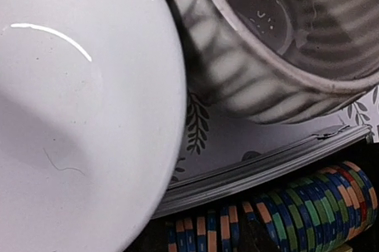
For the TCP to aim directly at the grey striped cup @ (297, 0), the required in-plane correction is 5.6 centimeters to the right and 7.1 centimeters up.
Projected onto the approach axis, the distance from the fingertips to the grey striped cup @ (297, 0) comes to 8.4 centimeters.
